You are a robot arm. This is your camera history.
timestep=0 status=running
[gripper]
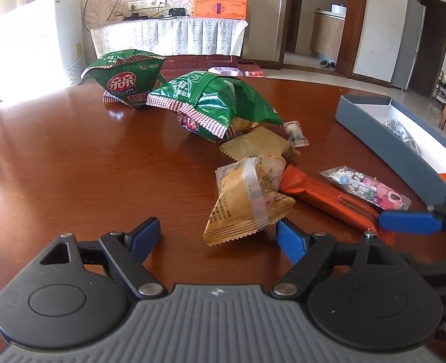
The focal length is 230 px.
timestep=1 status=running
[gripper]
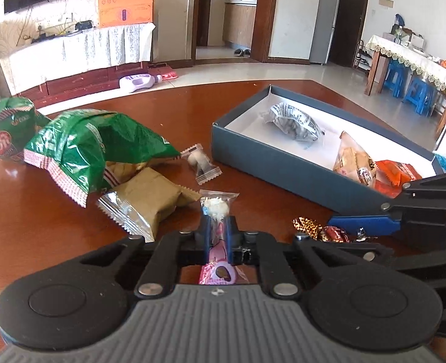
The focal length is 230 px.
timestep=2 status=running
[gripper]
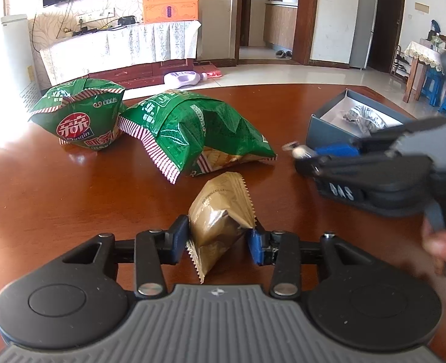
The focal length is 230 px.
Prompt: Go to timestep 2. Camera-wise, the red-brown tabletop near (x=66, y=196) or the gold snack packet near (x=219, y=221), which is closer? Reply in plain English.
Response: The gold snack packet is the nearer one.

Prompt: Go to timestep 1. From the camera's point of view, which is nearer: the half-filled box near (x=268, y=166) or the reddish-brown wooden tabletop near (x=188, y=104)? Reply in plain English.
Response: Looks like the half-filled box.

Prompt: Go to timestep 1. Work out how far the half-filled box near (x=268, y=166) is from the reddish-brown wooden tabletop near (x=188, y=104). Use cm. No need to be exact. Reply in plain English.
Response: Close to 20 cm.

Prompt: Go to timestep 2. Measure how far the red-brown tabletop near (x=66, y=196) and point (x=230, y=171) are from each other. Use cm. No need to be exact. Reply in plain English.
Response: roughly 17 cm

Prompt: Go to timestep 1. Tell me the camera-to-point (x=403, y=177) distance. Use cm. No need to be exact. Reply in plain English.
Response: Roughly 21 cm.

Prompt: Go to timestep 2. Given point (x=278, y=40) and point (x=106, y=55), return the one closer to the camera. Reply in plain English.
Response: Point (x=106, y=55) is the nearer one.

